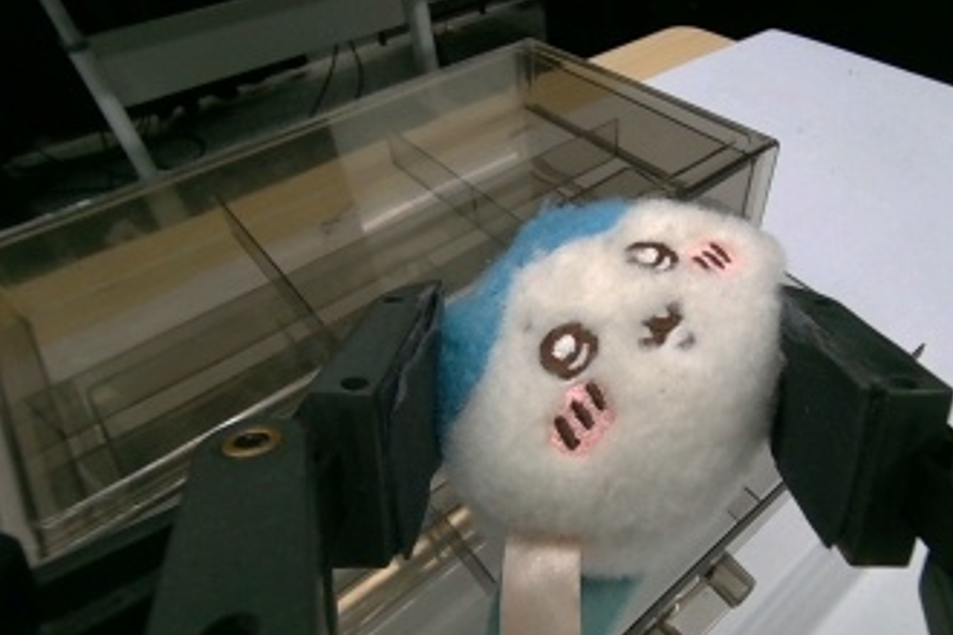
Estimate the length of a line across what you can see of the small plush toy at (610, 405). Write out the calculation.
Real size ≈ 5.5 cm
Edge pixels: (610, 200), (610, 590)
Apparent size = 590 - 200 = 390 px
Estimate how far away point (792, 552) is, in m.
0.218
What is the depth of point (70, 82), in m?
1.530
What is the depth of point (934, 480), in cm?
6.9
